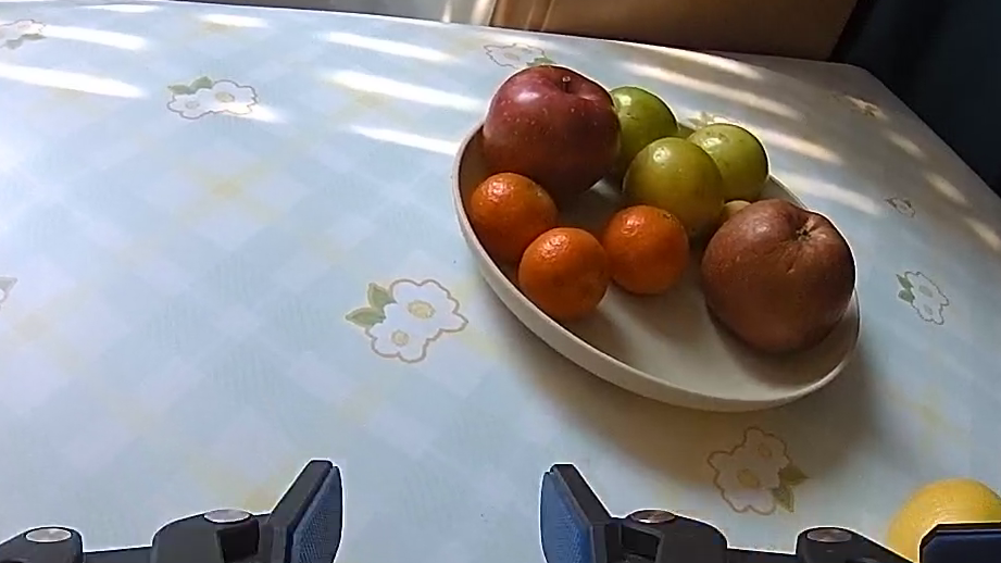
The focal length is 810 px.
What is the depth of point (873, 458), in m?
0.311
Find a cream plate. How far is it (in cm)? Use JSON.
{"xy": [660, 345], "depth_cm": 32.4}
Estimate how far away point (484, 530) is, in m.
0.250
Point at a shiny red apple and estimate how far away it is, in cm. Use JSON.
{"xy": [551, 124], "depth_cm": 33.0}
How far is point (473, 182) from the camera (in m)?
0.342
